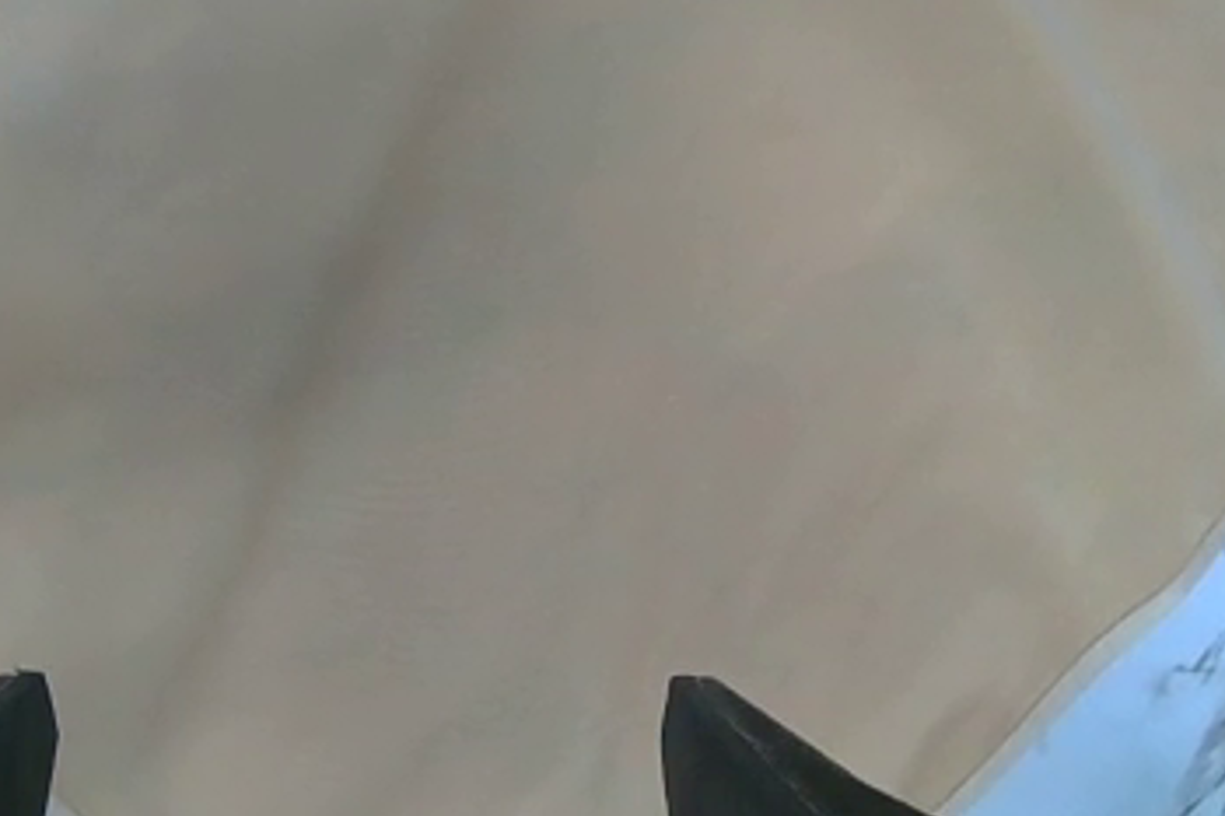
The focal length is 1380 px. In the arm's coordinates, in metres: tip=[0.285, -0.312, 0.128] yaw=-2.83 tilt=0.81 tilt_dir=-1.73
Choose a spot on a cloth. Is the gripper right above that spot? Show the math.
Cloth: pixel (568, 190)
Spot straight below the gripper: (117, 546)
Error right in the picture: about 0.091 m
Error up in the picture: about 0.065 m
Picture right, in the arm's axes = (cos(yaw), sin(yaw)) = (cos(-2.83), sin(-2.83)) = (-0.952, -0.307)
Picture up, in the arm's axes = (-sin(yaw), cos(yaw)) = (0.307, -0.952)
Move = error right * picture right + error up * picture up = 0.091 * (-0.952, -0.307) + 0.065 * (0.307, -0.952) = (-0.067, -0.090) m
New position = tip + move = (0.285, -0.312) + (-0.067, -0.090) = (0.218, -0.402) m
Distance to move = sqrt((-0.067)^2 + (-0.090)^2) = 0.112 m
Lined up (within 0.02 m)? 0.112 >= 0.02, so no
